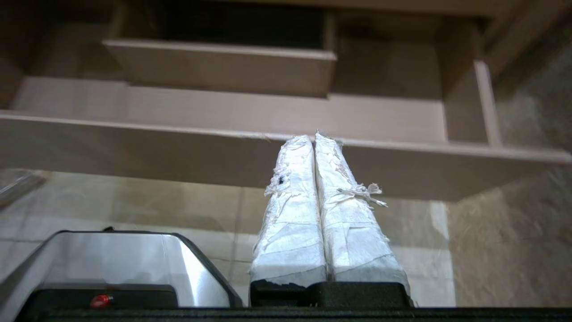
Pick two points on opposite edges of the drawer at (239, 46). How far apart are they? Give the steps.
Real span ≈ 42.3 cm
Edges: (106, 38), (334, 53)
Span in pixels = √((334 − 106)² + (53 − 38)²) = 228 px
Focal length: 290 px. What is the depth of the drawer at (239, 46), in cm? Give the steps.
Depth = focal length × real span / span in pixels = 290 × 42.3 / 228 = 53.8 cm
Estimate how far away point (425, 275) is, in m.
0.728
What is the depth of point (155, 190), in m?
0.817
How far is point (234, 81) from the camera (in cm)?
59.8
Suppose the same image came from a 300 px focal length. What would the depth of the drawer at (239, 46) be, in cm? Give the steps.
Depth = focal length × real span / span in pixels = 300 × 42.3 / 228 = 55.7 cm
